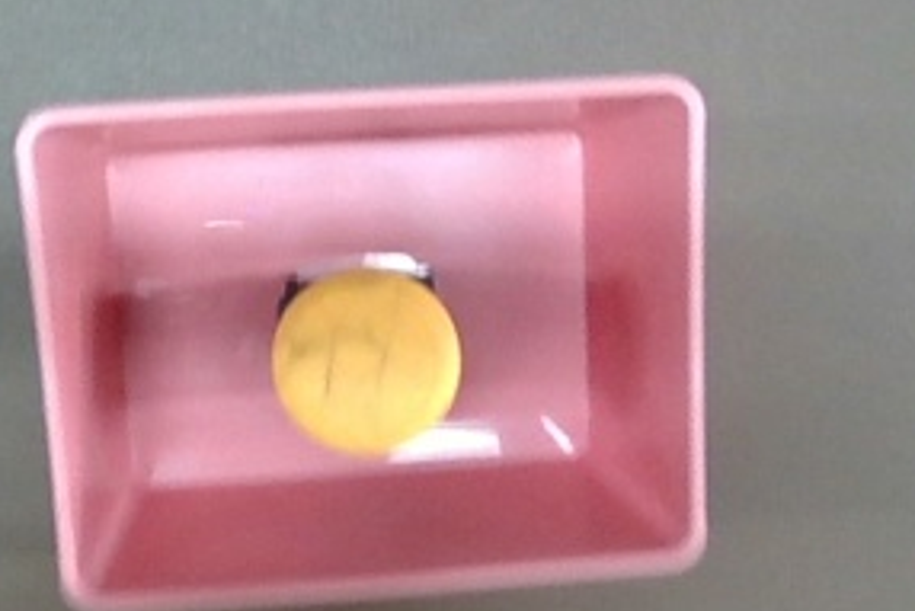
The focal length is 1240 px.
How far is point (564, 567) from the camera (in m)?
0.280
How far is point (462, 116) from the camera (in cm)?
28.6
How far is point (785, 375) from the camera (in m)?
0.344
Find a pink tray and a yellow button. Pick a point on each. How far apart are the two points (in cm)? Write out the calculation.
Pink tray: pixel (551, 193), depth ≈ 32.9 cm
Yellow button: pixel (366, 353), depth ≈ 25.0 cm
Gap across the image ≈ 6.7 cm
Depth gap = 32.9 − 25.0 = 7.9 cm
Total distance = √(gap across the image² + depth gap²) = √(6.7² + 7.9²) = 10.4 cm
